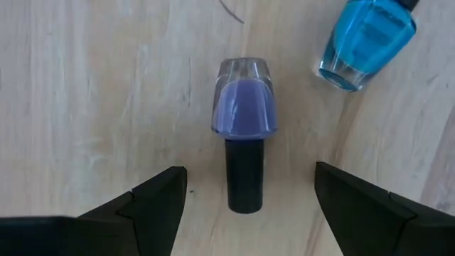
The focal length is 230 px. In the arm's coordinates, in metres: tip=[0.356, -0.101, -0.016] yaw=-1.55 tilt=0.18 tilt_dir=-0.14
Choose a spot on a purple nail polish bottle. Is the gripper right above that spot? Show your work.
Purple nail polish bottle: at (243, 135)
Spot straight below the gripper: (250, 170)
Offset right in the image ≈ -0.006 m
Offset up in the image ≈ 0.022 m
Image right, in the arm's axes = (cos(yaw), sin(yaw)) = (cos(-1.55), sin(-1.55)) = (0.021, -1.000)
Image up, in the arm's axes = (-sin(yaw), cos(yaw)) = (1.000, 0.021)
Move = offset right * image right + offset up * image up = -0.006 * (0.021, -1.000) + 0.022 * (1.000, 0.021) = (0.022, 0.006) m
Goal = tip + move = (0.356, -0.101) + (0.022, 0.006) = (0.378, -0.095) m
Length of the move = sqrt(0.022^2 + 0.006^2) = 0.023 m
Lined up (within 0.02 m)? 0.023 >= 0.02, so no
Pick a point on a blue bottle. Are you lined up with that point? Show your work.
Blue bottle: at (366, 35)
Spot straight below the gripper: (250, 170)
Offset right in the image ≈ 0.035 m
Offset up in the image ≈ 0.056 m
Image right, in the arm's axes = (cos(yaw), sin(yaw)) = (cos(-1.55), sin(-1.55)) = (0.021, -1.000)
Image up, in the arm's axes = (-sin(yaw), cos(yaw)) = (1.000, 0.021)
Move = offset right * image right + offset up * image up = 0.035 * (0.021, -1.000) + 0.056 * (1.000, 0.021) = (0.057, -0.034) m
Goal = tip + move = (0.356, -0.101) + (0.057, -0.034) = (0.413, -0.135) m
Length of the move = sqrt(0.057^2 + (-0.034)^2) = 0.066 m
Lined up (within 0.02 m)? 0.066 >= 0.02, so no
